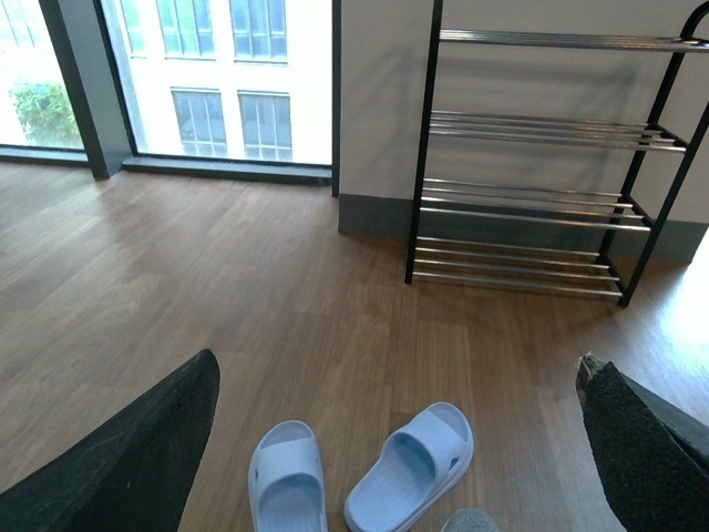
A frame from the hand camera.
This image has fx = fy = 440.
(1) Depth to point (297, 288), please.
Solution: ~102.1 centimeters.
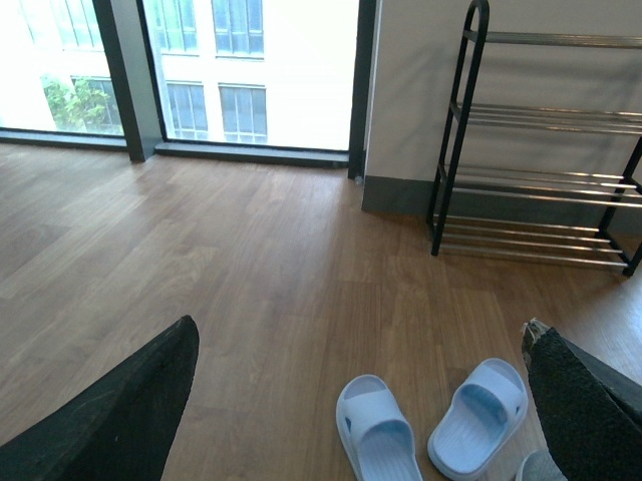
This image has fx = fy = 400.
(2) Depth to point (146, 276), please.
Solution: ~95.4 centimeters.
